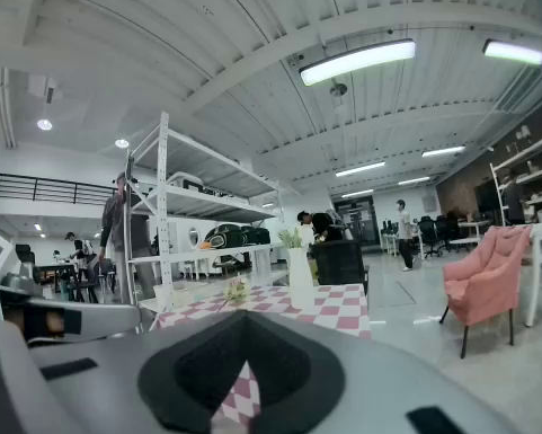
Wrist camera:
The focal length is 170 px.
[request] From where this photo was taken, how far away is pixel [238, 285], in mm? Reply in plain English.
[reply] From the lens, pixel [238, 285] is about 804 mm away.
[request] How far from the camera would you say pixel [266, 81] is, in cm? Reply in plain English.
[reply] Pixel [266, 81] has a depth from the camera of 179.1 cm.
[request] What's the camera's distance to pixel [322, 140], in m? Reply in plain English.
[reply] The distance between the lens and pixel [322, 140] is 3.056 m.
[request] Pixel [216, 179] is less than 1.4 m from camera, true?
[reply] no
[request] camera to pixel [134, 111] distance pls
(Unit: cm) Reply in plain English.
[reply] The range from the camera to pixel [134, 111] is 161.0 cm.
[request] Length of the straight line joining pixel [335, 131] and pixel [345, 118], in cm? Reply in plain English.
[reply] As the crow flies, pixel [335, 131] to pixel [345, 118] is 30.6 cm.
